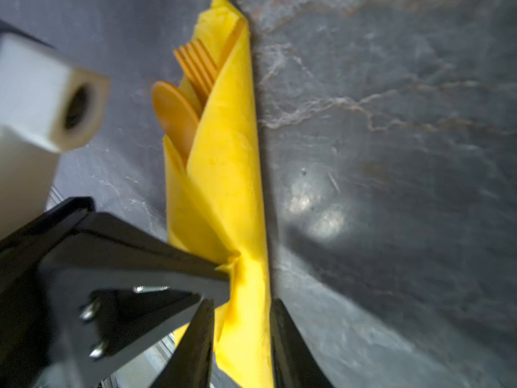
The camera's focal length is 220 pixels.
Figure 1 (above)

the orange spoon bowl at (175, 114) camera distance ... 106 millimetres
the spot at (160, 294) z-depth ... 123 millimetres
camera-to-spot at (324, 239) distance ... 100 millimetres
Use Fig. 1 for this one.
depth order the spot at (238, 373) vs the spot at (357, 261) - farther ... the spot at (238, 373)
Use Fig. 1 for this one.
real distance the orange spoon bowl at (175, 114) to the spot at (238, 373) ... 160 millimetres
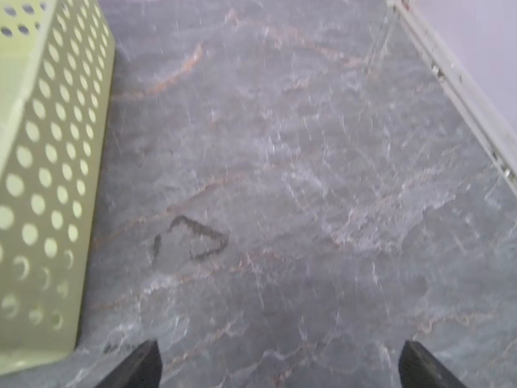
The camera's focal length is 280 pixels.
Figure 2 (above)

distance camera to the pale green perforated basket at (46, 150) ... 153 millimetres
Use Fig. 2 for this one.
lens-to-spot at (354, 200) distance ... 196 millimetres
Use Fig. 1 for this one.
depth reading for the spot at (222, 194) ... 105 millimetres
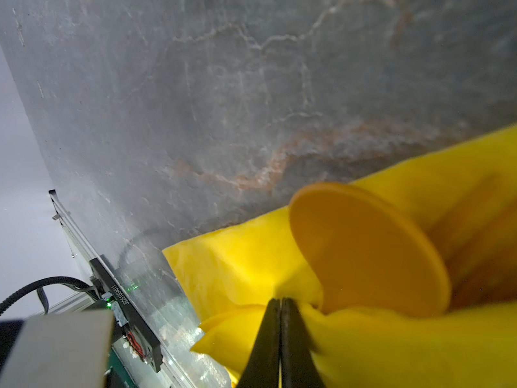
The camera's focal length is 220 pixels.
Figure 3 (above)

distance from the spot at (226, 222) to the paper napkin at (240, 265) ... 21 millimetres
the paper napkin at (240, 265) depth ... 104 millimetres
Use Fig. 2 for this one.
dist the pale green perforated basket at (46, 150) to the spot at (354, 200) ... 184 millimetres
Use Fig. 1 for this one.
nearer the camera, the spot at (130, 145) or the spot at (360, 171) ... the spot at (360, 171)
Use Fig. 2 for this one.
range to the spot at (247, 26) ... 308 millimetres
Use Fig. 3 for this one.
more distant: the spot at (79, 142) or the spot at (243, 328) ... the spot at (79, 142)
